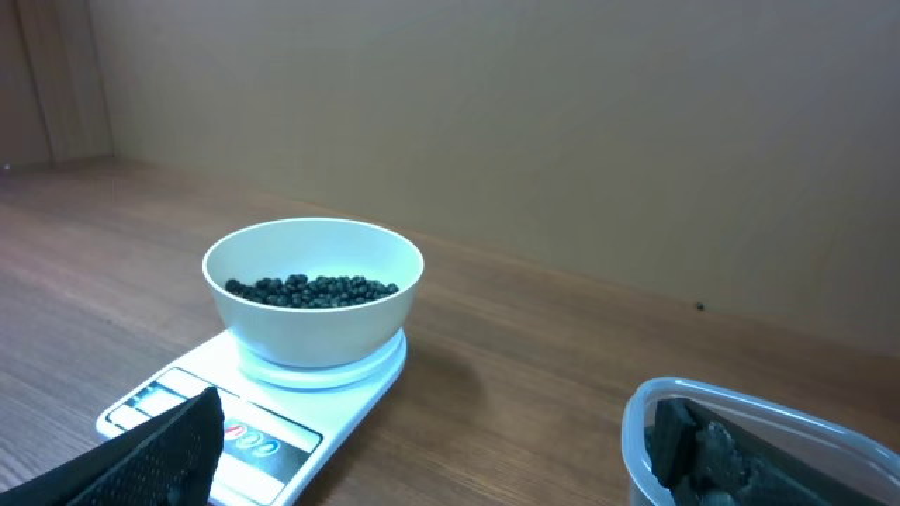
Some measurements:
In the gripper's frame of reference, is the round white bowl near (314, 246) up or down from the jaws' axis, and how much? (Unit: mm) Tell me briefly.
Shift 104 millimetres down.
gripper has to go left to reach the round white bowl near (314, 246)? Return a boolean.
True
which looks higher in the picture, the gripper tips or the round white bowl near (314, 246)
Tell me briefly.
In the picture, the round white bowl near (314, 246) appears higher than the gripper tips.
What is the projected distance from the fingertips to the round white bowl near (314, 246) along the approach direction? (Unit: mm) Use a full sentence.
The forward distance from the fingertips along the approach axis to the round white bowl near (314, 246) is 324 millimetres.
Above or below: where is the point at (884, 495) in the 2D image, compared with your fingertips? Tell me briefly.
The point at (884, 495) appears below the fingertips in the 2D image.
